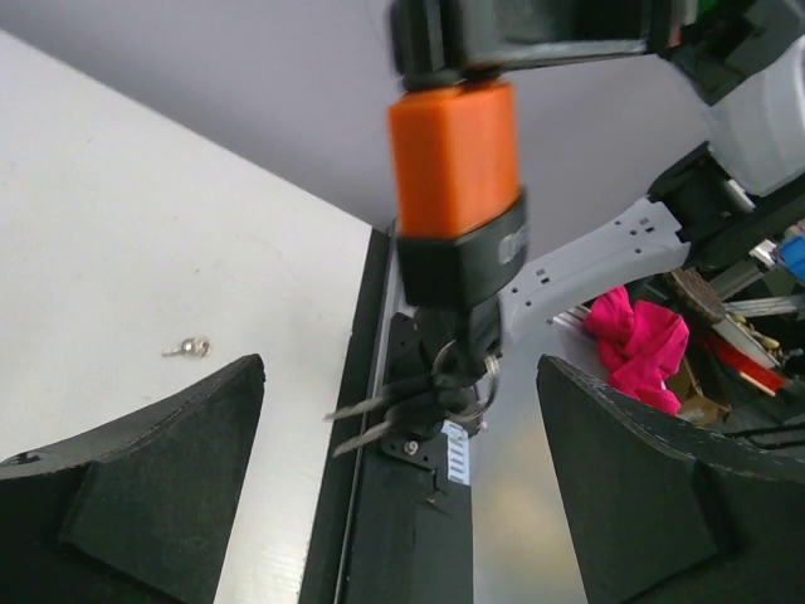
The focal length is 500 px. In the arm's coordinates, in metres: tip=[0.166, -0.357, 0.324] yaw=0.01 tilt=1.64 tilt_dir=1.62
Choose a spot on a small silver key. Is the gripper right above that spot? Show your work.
Small silver key: pixel (194, 346)
Where the gripper would land: (399, 366)
Error right in the picture ≈ -0.043 m
Error up in the picture ≈ 0.201 m
Picture right, in the arm's axes = (cos(yaw), sin(yaw)) = (cos(0.01), sin(0.01)) = (1.000, 0.010)
Picture up, in the arm's axes = (-sin(yaw), cos(yaw)) = (-0.010, 1.000)
Move = error right · picture right + error up · picture up = -0.043 · (1.000, 0.010) + 0.201 · (-0.010, 1.000) = (-0.045, 0.201) m
Target = tip + move = (0.166, -0.357) + (-0.045, 0.201) = (0.121, -0.156) m
Length of the move = √((-0.045)² + 0.201²) = 0.206 m
Lined up (within 0.02 m)? 0.206 ≥ 0.02, so no
